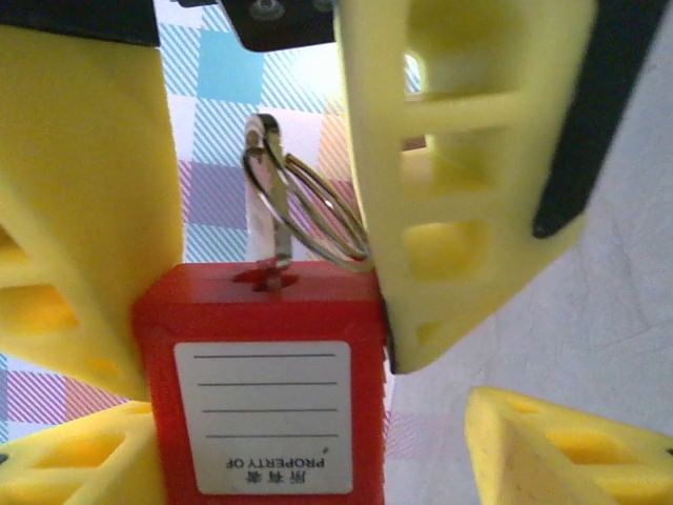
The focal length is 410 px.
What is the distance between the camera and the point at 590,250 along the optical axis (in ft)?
0.777

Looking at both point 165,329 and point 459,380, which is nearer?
point 165,329

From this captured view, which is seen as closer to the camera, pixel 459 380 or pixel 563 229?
pixel 563 229

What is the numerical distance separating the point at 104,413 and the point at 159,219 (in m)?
0.038

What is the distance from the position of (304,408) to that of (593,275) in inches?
8.98

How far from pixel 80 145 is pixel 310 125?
542 mm

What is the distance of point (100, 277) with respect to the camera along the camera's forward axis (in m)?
0.058

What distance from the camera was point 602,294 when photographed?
0.224 m

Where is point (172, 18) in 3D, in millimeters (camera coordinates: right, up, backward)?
(-210, 314, -545)

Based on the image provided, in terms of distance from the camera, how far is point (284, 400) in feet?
0.209

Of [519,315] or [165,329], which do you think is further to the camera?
[519,315]

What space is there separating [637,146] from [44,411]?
813 mm

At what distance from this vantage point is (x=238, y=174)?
585mm

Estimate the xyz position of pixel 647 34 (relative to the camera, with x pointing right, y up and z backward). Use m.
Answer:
(0.025, 0.017, -0.032)

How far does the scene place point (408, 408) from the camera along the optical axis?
56.0cm

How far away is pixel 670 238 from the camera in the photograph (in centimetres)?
18.6

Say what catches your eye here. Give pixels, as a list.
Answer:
- key (268, 200)

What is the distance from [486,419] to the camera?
0.271 feet
